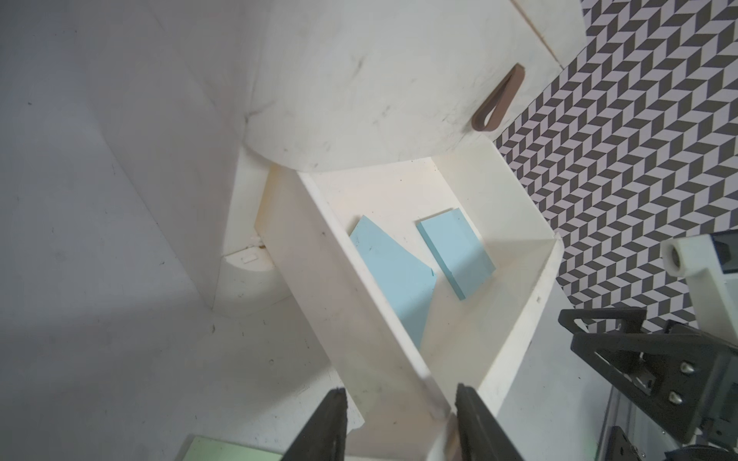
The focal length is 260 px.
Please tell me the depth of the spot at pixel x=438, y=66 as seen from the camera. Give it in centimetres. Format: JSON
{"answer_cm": 10.3}
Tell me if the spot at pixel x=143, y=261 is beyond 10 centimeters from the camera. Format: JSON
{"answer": true}
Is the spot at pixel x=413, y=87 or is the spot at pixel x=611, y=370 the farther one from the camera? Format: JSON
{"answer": "spot at pixel x=611, y=370"}
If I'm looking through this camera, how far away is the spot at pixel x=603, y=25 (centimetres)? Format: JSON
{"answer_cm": 54.7}
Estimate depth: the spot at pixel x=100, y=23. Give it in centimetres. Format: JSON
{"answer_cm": 12.9}
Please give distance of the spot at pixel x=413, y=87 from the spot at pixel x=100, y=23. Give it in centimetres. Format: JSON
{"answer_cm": 16.2}
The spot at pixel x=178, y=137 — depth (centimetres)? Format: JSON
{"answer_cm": 11.6}
